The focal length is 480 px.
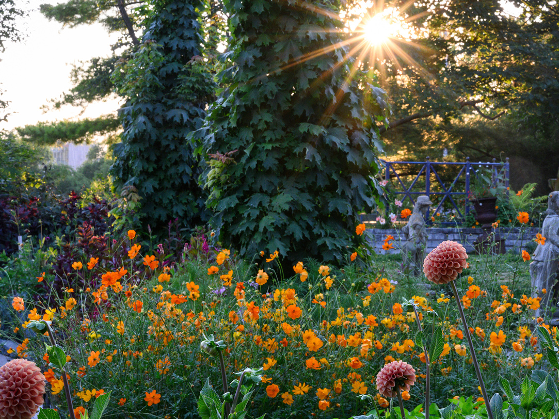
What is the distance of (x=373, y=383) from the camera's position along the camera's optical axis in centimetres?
227

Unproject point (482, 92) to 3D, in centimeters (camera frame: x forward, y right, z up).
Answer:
(1629, 687, 397)

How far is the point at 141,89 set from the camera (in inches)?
302

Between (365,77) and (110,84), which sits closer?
(365,77)

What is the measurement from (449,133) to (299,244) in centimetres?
1481

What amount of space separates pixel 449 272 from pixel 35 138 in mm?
16593

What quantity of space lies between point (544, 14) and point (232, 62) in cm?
1466

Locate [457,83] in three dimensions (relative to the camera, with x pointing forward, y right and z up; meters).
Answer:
(14.42, 5.34, 3.78)

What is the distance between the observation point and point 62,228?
25.7ft

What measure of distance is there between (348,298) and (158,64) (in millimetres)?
5829

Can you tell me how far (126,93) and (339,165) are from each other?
4852 mm

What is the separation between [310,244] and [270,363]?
2.51 metres

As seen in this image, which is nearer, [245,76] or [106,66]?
[245,76]

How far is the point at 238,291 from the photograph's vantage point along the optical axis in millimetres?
2382

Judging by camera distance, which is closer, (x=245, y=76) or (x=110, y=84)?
(x=245, y=76)

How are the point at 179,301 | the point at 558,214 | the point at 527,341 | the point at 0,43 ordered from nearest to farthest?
1. the point at 179,301
2. the point at 527,341
3. the point at 558,214
4. the point at 0,43

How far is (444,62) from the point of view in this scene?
15822 millimetres

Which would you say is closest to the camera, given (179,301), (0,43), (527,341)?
(179,301)

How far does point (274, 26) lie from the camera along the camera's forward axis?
455 centimetres

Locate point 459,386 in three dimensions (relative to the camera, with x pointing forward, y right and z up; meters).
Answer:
(2.43, 0.92, -0.90)

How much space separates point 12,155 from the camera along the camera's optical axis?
10.7m

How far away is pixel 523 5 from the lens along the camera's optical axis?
51.1ft

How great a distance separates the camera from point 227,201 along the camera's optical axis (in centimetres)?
447
